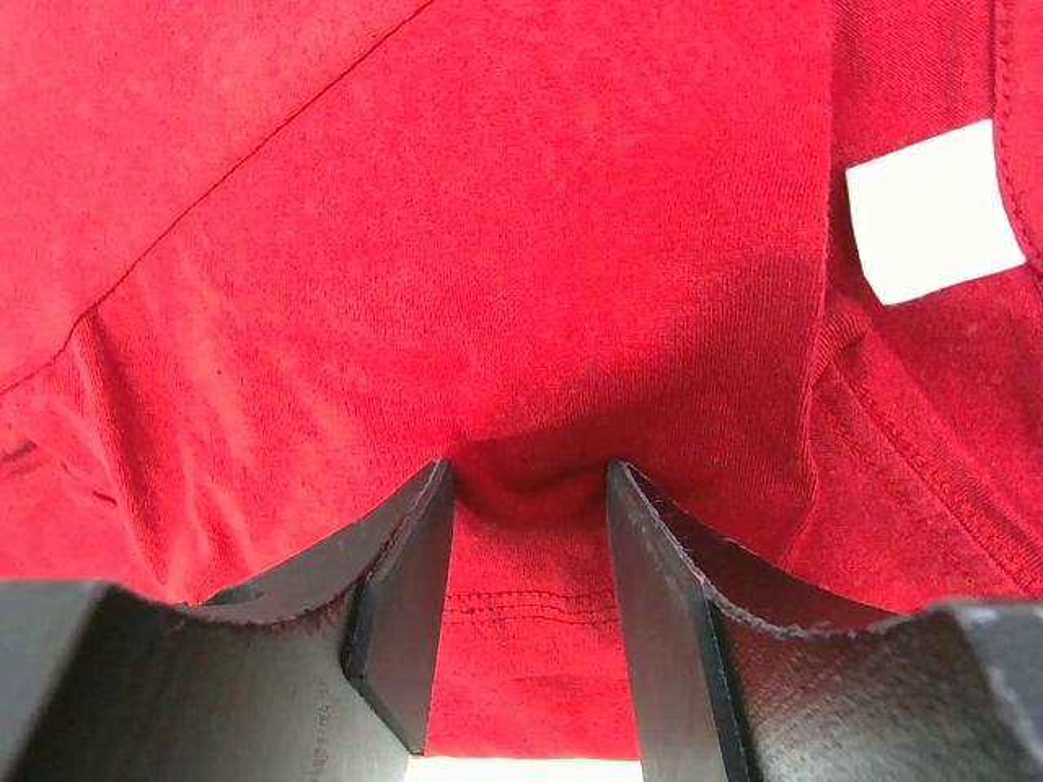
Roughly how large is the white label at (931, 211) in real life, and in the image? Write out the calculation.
Physical span ≈ 2.8 cm
Opposite edges: (911, 146), (955, 284)
Apparent span = √((955 − 911)² + (284 − 146)²) = 145 px
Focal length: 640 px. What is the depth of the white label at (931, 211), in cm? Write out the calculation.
Depth = focal length × physical span ÷ apparent span = 640 × 2.8 ÷ 145 = 12.4 cm
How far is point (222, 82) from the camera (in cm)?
14.4
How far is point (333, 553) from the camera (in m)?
0.092
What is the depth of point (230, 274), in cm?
15.5
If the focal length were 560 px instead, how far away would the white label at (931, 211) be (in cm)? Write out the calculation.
Depth = focal length × physical span ÷ apparent span = 560 × 2.8 ÷ 145 = 10.8 cm
